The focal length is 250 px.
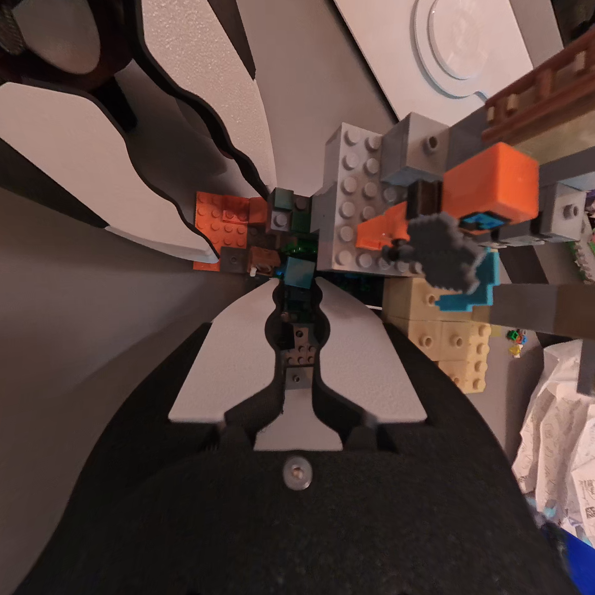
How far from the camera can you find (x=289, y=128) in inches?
6.81

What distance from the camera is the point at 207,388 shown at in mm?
71

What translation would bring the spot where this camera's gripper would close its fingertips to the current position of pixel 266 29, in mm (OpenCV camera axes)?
(-20, -166, 19)

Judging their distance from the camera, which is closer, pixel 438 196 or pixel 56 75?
pixel 438 196

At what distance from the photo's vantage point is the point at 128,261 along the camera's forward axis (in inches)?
5.83

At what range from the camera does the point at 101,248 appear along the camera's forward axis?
0.470ft

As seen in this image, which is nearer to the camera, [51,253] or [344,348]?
[344,348]

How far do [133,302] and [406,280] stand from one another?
0.496 feet

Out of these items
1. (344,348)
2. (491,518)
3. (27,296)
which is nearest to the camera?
(491,518)

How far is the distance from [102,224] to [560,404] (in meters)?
0.415

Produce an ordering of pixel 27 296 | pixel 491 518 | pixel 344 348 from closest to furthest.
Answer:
pixel 491 518
pixel 344 348
pixel 27 296

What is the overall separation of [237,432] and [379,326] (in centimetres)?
6.0

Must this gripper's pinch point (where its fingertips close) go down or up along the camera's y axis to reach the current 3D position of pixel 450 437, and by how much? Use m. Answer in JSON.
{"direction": "down", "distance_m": 0.042}

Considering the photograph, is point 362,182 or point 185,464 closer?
point 185,464

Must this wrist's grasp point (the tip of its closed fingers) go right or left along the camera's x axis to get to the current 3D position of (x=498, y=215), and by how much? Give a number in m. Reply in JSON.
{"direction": "right", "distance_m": 0.042}

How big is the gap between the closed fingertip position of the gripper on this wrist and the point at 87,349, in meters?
0.128

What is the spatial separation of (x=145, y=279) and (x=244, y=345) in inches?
4.09

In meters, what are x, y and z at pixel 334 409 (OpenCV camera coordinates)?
(0.010, 0.031, 0.070)

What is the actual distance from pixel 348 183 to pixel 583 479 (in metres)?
0.413

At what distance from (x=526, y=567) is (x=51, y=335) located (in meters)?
0.200

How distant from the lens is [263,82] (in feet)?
0.541

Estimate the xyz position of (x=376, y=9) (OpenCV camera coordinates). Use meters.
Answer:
(0.058, -0.211, 0.183)

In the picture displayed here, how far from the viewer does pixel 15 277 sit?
0.433ft

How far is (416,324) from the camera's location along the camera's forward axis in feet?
0.306

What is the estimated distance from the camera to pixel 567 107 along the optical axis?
0.052 metres

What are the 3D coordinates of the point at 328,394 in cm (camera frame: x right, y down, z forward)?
(0.9, 2.7, 6.9)

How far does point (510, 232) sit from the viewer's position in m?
0.088
